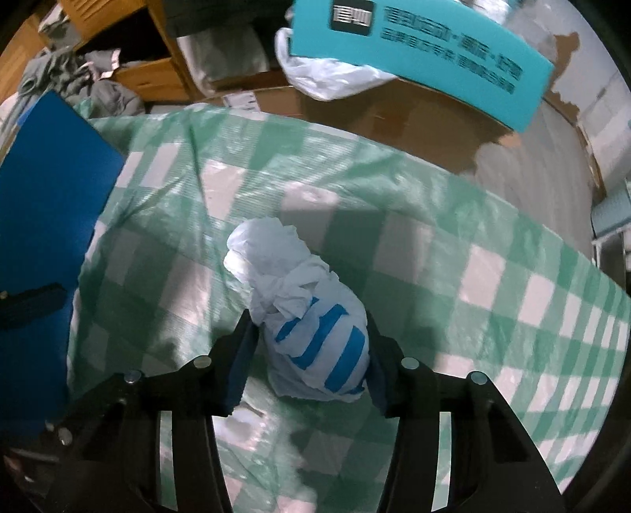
Prompt: what's the real distance point (x=345, y=347) to point (x=225, y=410)
Response: approx. 4.9 centimeters

Prompt: Report the depth value at the green-and-white checked cloth near (x=493, y=257).
Response: approx. 12.2 centimeters

Prompt: Say the depth of point (x=476, y=221).
Response: approx. 12.3 centimeters

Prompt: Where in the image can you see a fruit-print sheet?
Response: I don't see the fruit-print sheet anywhere in the frame.

